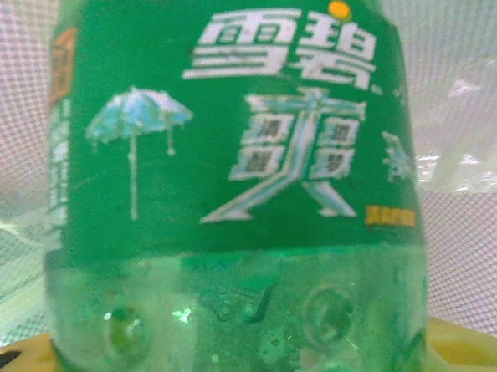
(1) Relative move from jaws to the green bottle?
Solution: left 0.6 cm, up 4.2 cm, back 2.6 cm
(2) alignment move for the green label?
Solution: left 1.5 cm, up 5.6 cm
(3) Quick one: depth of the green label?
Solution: 5.2 cm
